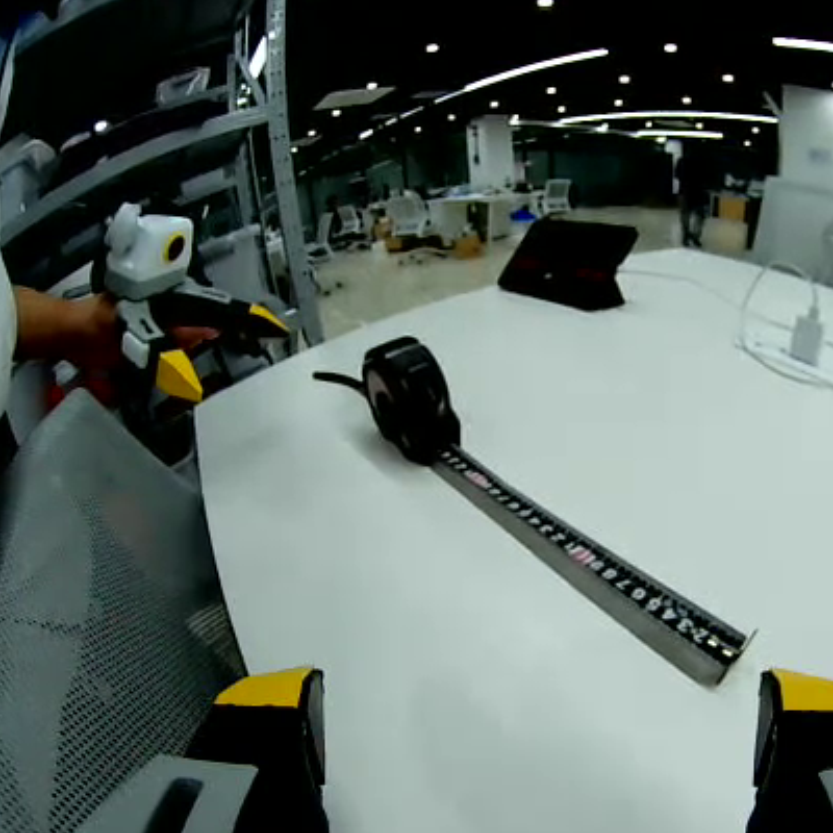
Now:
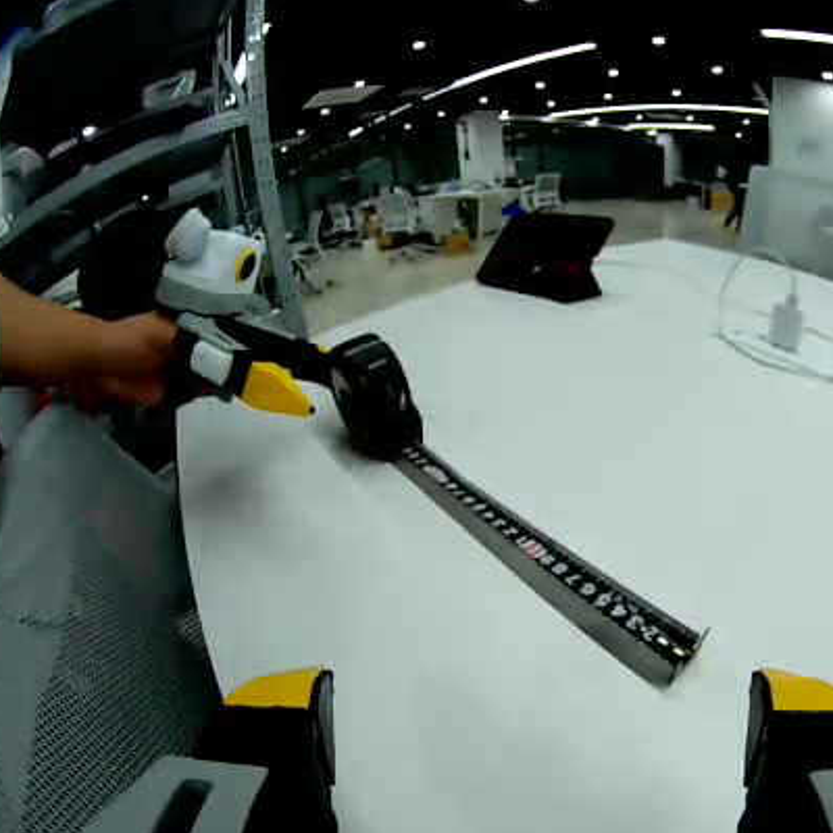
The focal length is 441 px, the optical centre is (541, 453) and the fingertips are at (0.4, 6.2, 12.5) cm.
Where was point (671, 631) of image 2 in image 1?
[720, 633]
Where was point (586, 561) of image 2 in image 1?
[635, 566]
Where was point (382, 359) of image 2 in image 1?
[422, 362]
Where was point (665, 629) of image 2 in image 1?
[714, 632]
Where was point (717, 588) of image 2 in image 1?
[756, 592]
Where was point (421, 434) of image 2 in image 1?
[459, 438]
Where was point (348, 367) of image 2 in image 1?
[389, 370]
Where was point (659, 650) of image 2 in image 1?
[710, 652]
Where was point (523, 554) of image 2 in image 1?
[572, 560]
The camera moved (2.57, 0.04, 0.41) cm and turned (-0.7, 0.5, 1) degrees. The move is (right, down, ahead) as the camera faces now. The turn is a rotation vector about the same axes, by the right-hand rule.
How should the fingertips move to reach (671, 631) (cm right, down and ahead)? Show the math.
Same point in image 1: (720, 633)
Lens distortion: too large to triangulate
Estimated depth ≈ 18.7 cm
Right of the camera ≈ 6.1 cm
Down from the camera ≈ 8.3 cm
From the fingertips = (right, down, depth) − fingertips = (6.1, 8.3, 18.7) − (0.4, 6.2, 12.5) = (5.7, 2.1, 6.2) cm
Between the fingers? no
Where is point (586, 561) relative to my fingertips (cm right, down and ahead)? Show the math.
Same point in image 1: (635, 566)
Lens distortion: small
Corrected for the turn = (635, 566) rotated by (0.7, -0.5, -1) degrees = (633, 558)
Parallax in x = 633 − 586 = 47 px
Pixels from centre = 633 − 541 = 92 px
Depth = (focal length × move right − pixels from centre × move ahead) / parallax = (441 × 2.57 − 92 × 0.41) / 47 = (1133.37 − 37.72) / 47 = 1095.65 / 47 = 23.3 cm
Right of the camera = (x − centre x) × depth / focal length = (586 − 541) × 23.3 / 441 = 2.4 cm
Down from the camera = (y − centre y) × depth / focal length = (561 − 453) × 23.3 / 441 = 5.7 cm
From the fingertips = (right, down, depth) − fingertips = (2.4, 5.7, 23.3) − (0.4, 6.2, 12.5) = (2.0, -0.5, 10.8) cm
Between the fingers? no
